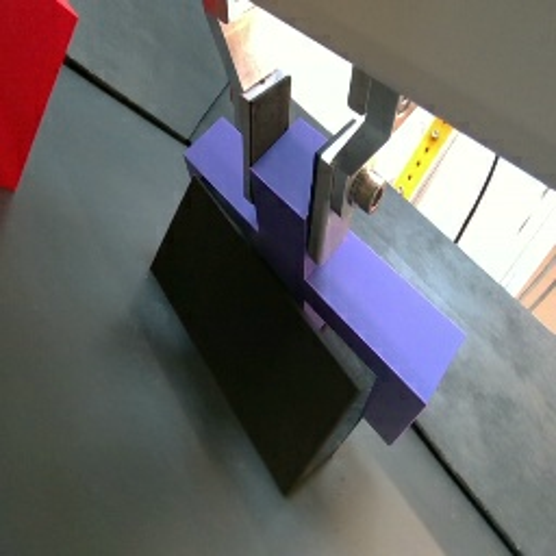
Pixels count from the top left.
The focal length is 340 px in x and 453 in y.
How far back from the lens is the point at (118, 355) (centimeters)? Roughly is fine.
13 centimeters.
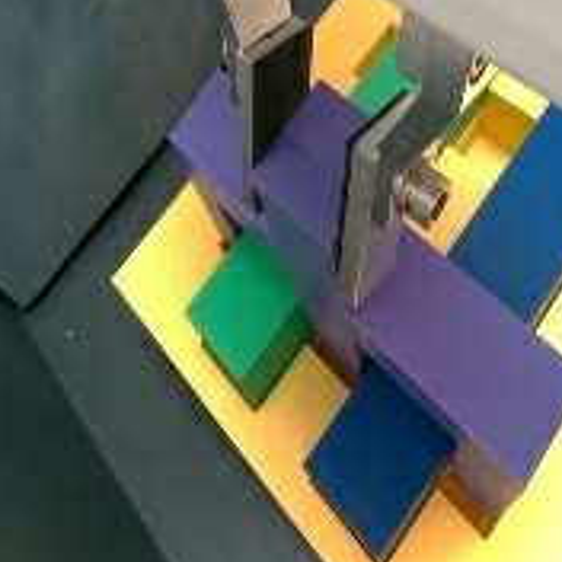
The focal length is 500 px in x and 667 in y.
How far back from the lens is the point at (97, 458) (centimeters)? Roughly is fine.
28 centimeters.
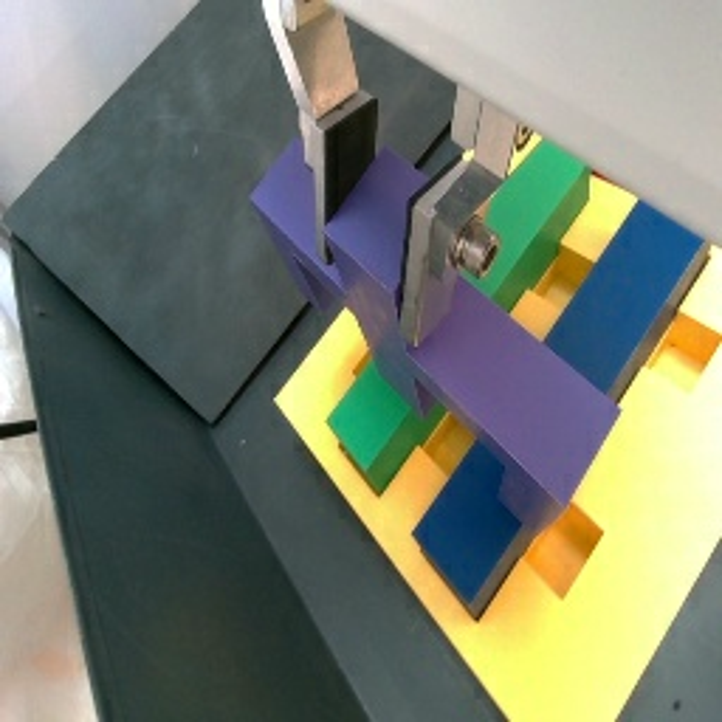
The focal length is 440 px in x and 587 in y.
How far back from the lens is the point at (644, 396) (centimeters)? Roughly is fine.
23 centimeters.
